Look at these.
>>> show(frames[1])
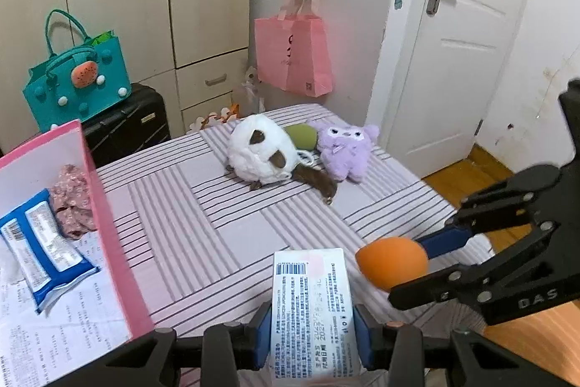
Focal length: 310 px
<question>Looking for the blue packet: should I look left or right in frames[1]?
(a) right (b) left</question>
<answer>b</answer>
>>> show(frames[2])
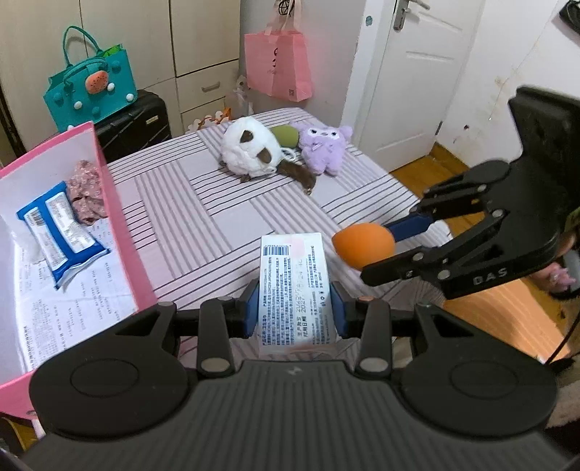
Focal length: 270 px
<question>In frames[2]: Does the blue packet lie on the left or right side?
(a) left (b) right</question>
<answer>a</answer>
